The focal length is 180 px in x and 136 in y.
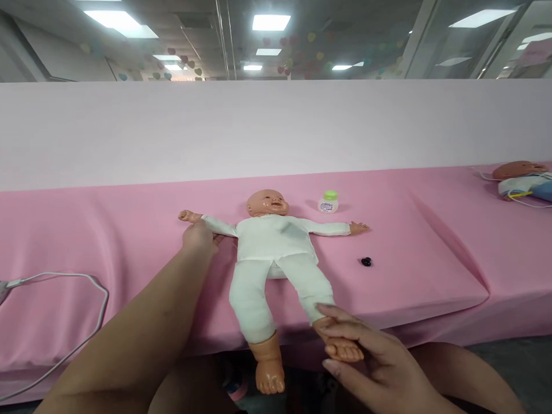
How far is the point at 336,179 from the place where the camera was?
886 millimetres

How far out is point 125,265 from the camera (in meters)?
0.403

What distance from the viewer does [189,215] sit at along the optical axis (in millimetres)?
458

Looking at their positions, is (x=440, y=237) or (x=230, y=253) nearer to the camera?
(x=230, y=253)

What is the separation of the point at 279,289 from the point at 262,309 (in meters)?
0.081

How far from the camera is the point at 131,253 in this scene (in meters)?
0.439

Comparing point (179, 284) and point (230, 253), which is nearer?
point (179, 284)

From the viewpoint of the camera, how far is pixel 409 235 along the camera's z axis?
0.503m

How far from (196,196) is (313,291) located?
0.633 meters

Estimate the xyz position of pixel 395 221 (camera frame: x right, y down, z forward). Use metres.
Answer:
(0.351, 0.056, 0.563)

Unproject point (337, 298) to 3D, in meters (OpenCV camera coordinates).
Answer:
(0.112, 0.225, 0.348)

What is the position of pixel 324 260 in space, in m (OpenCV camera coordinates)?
(0.109, 0.162, 0.421)

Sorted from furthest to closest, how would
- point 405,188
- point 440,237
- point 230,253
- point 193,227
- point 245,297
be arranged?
point 405,188
point 440,237
point 230,253
point 193,227
point 245,297

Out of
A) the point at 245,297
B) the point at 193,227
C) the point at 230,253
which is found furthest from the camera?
the point at 230,253

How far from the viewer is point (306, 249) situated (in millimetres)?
387

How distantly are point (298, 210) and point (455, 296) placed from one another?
0.416 m

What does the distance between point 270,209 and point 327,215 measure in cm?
21.1

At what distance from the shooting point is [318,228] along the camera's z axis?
47.1cm

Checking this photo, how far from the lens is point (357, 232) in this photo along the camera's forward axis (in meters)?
0.493

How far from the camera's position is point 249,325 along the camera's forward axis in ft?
0.856

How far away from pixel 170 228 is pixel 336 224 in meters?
0.480

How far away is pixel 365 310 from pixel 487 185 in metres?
1.043

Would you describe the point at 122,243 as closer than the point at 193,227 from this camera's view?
No
